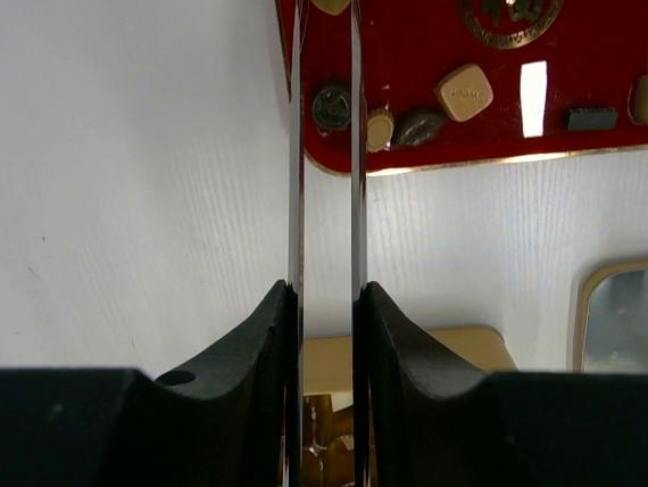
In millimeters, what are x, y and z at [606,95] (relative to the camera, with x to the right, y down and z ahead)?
(157, -82, 240)

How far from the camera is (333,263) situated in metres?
0.29

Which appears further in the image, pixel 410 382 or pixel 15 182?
pixel 15 182

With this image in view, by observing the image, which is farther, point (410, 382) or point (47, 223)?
point (47, 223)

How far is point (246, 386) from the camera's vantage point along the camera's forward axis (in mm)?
66

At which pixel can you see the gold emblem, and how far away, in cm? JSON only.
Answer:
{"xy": [512, 2], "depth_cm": 22.6}

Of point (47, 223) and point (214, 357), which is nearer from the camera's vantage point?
point (214, 357)

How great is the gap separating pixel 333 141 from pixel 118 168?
134mm

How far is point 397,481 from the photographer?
0.241 ft

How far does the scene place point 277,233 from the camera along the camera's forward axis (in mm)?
287

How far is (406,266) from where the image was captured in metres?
0.29

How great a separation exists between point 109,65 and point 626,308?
358 millimetres

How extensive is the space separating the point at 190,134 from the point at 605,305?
289mm

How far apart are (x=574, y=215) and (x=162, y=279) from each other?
0.27 metres

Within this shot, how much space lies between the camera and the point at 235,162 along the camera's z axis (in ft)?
0.89

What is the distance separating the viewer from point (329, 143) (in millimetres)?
253

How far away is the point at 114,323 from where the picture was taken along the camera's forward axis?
32.1cm

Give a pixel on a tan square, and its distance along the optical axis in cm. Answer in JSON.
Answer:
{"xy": [464, 91], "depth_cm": 23.5}

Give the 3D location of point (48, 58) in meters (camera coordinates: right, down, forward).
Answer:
(-0.156, -0.104, 0.253)
